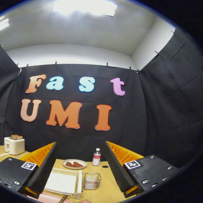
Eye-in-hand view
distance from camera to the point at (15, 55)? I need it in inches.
Approximately 54.3 in.
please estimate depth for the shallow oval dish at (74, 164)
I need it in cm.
52.6 cm from the camera.
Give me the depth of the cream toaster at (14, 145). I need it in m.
The cream toaster at (14, 145) sits about 0.363 m away.
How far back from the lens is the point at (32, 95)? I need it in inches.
The point at (32, 95) sits about 33.9 in away.
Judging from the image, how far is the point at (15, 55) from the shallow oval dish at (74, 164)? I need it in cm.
The distance is about 304.7 cm.
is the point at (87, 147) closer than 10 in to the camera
No.
